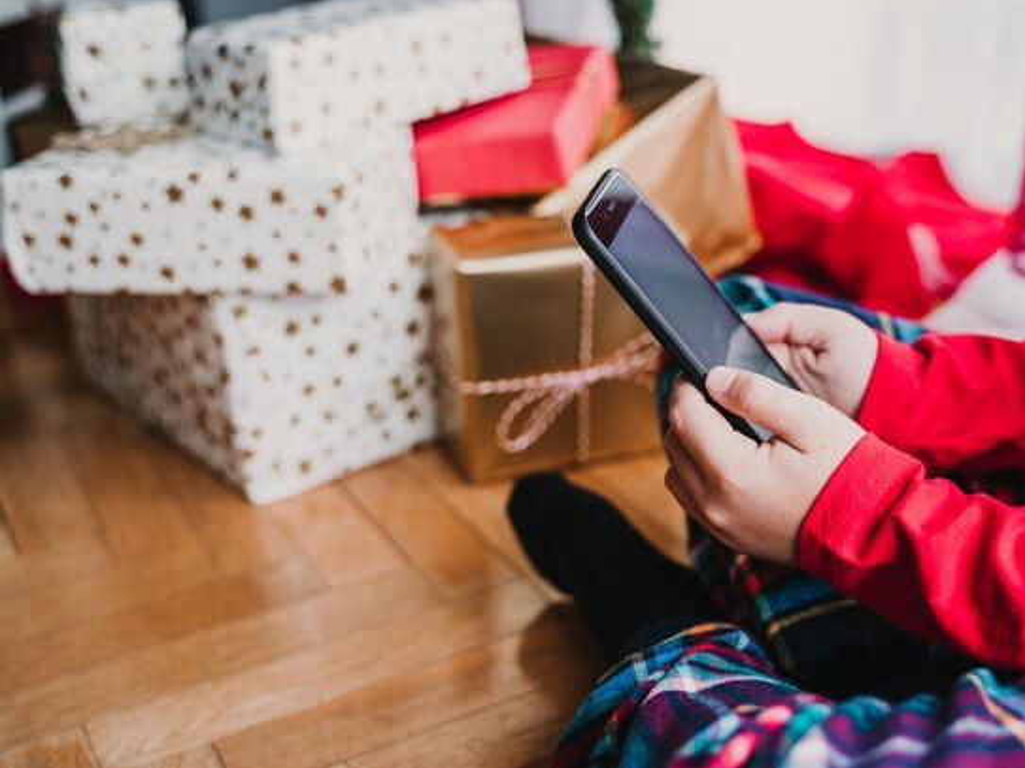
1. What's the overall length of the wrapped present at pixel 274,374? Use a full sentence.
The overall length of the wrapped present at pixel 274,374 works out to 0.32 m.
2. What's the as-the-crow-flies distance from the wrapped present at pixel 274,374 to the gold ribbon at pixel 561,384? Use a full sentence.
The gold ribbon at pixel 561,384 lies at a distance from the wrapped present at pixel 274,374 of about 0.26 m.
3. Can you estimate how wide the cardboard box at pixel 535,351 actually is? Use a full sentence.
The real-world width of the cardboard box at pixel 535,351 is close to 0.24 m.
